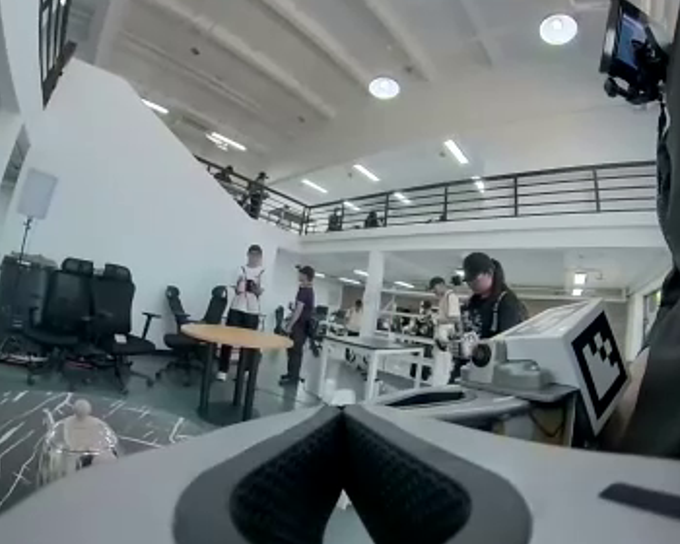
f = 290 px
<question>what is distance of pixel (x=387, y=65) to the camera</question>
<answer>5.10 m</answer>
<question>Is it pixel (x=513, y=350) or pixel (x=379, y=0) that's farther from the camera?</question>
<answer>pixel (x=379, y=0)</answer>
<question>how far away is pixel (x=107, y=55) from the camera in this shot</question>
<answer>4.41 m</answer>
